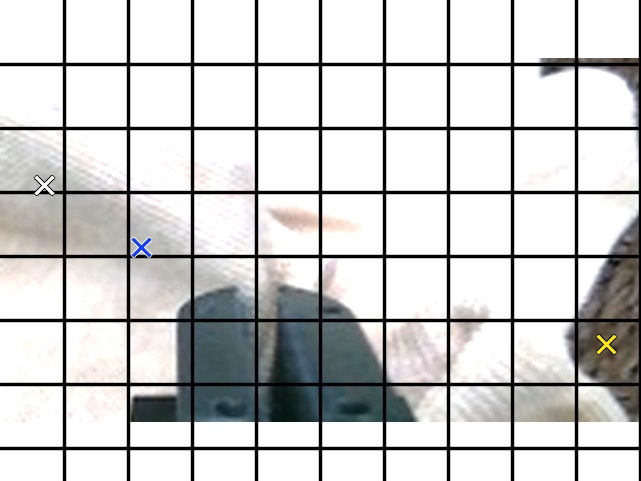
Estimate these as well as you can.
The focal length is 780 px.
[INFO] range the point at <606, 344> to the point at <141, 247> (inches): 3.6
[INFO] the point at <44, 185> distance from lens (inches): 3.4
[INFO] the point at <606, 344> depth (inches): 5.8
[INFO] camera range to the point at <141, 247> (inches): 3.6
